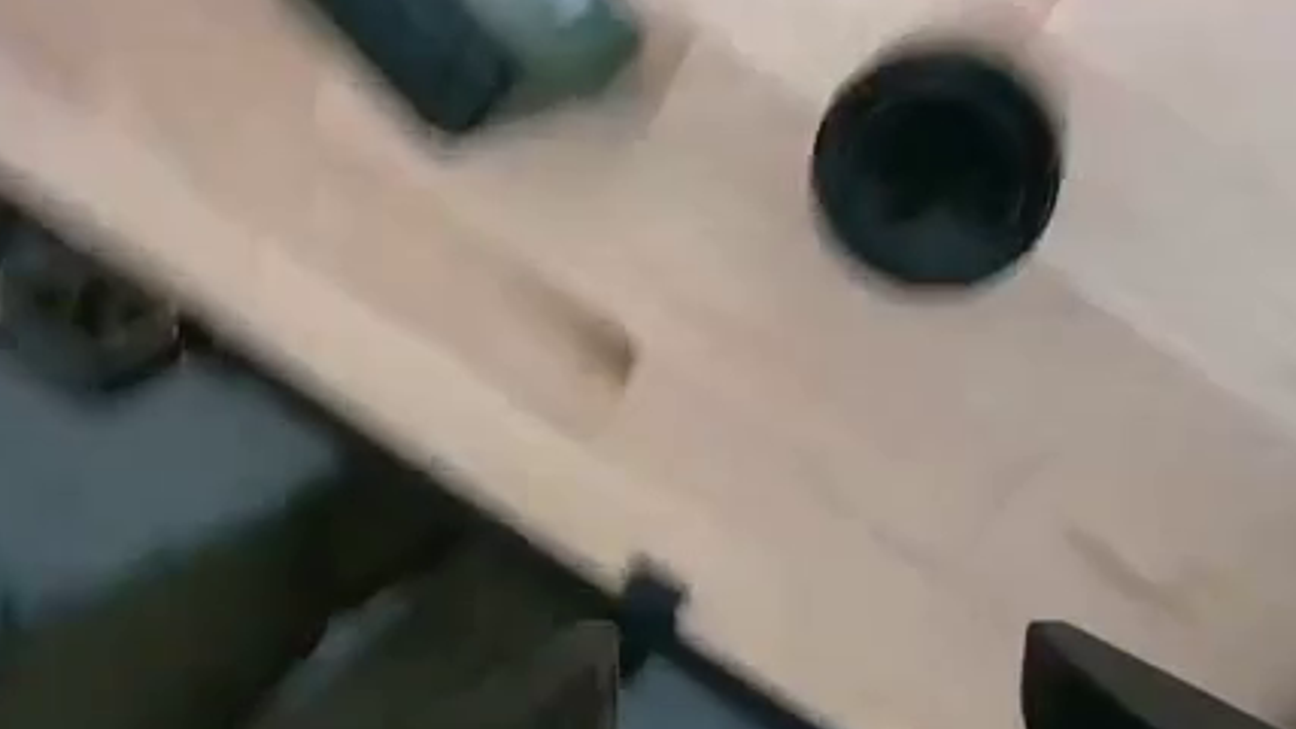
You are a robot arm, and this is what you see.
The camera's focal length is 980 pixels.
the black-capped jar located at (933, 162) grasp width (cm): 4.2
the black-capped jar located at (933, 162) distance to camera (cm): 16.8
